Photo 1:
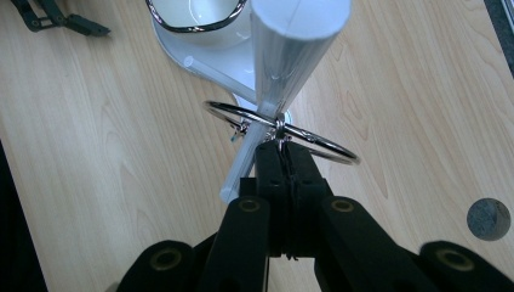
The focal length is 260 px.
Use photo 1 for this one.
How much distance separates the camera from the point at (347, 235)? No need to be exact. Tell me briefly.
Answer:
The depth is 6 cm.
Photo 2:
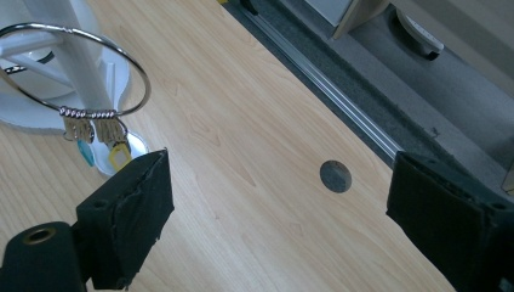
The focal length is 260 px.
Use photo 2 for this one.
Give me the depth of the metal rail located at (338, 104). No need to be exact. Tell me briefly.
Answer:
Roughly 116 cm.
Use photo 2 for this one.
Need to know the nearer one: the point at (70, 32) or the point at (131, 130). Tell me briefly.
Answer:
Looks like the point at (70, 32).
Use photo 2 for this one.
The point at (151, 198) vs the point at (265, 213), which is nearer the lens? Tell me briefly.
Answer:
Looks like the point at (151, 198).
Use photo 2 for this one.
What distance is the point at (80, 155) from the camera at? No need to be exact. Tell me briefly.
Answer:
Depth: 30 cm.
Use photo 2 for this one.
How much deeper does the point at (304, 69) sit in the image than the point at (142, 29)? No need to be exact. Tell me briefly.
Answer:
Just about 80 cm.
